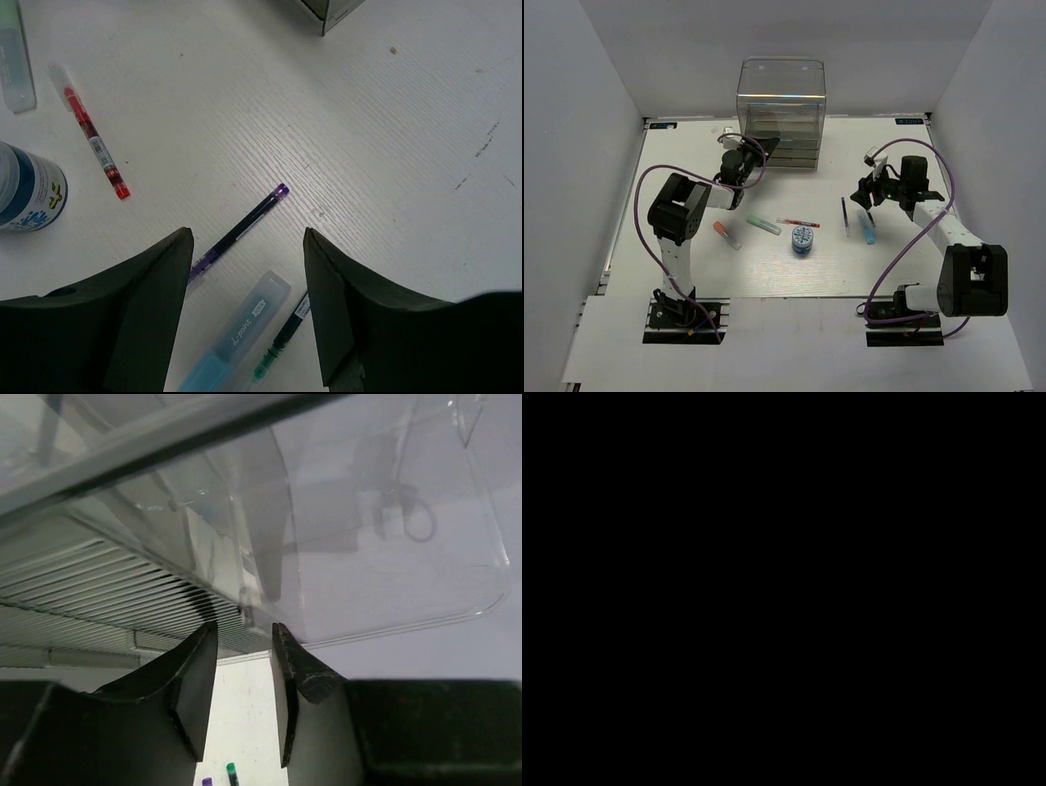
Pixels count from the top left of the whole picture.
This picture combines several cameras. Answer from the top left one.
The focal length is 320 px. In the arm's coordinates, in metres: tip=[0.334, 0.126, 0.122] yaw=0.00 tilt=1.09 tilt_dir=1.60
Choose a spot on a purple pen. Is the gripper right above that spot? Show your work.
Purple pen: at (237, 233)
Where the gripper would land: (259, 248)
Gap right in the picture ≈ -0.017 m
Gap up in the picture ≈ 0.012 m
Picture right, in the arm's axes = (cos(yaw), sin(yaw)) = (cos(0.00), sin(0.00)) = (1.000, 0.000)
Picture up, in the arm's axes = (-sin(yaw), cos(yaw)) = (0.000, 1.000)
Move = gap right × picture right + gap up × picture up = -0.017 × (1.000, 0.000) + 0.012 × (0.000, 1.000) = (-0.017, 0.012) m
Goal = tip + move = (0.334, 0.126) + (-0.017, 0.012) = (0.317, 0.138) m
Length of the move = √((-0.017)² + 0.012²) = 0.021 m
Lined up (within 0.02 m)? 0.021 ≥ 0.02, so no
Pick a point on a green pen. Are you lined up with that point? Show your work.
Green pen: at (281, 344)
Where the gripper would land: (259, 248)
Gap right in the picture ≈ 0.018 m
Gap up in the picture ≈ -0.071 m
Picture right, in the arm's axes = (cos(yaw), sin(yaw)) = (cos(0.00), sin(0.00)) = (1.000, 0.000)
Picture up, in the arm's axes = (-sin(yaw), cos(yaw)) = (0.000, 1.000)
Move = gap right × picture right + gap up × picture up = 0.018 × (1.000, 0.000) + (-0.071) × (0.000, 1.000) = (0.018, -0.071) m
Goal = tip + move = (0.334, 0.126) + (0.018, -0.071) = (0.352, 0.055) m
Length of the move = √(0.018² + (-0.071)²) = 0.073 m
Lined up (within 0.02 m)? 0.073 ≥ 0.02, so no
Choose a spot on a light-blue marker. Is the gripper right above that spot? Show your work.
Light-blue marker: at (237, 338)
Where the gripper would land: (259, 248)
Gap right in the picture ≈ -0.015 m
Gap up in the picture ≈ -0.066 m
Picture right, in the arm's axes = (cos(yaw), sin(yaw)) = (cos(0.00), sin(0.00)) = (1.000, 0.000)
Picture up, in the arm's axes = (-sin(yaw), cos(yaw)) = (0.000, 1.000)
Move = gap right × picture right + gap up × picture up = -0.015 × (1.000, 0.000) + (-0.066) × (0.000, 1.000) = (-0.015, -0.066) m
Goal = tip + move = (0.334, 0.126) + (-0.015, -0.066) = (0.319, 0.060) m
Length of the move = √((-0.015)² + (-0.066)²) = 0.068 m
Lined up (within 0.02 m)? 0.068 ≥ 0.02, so no
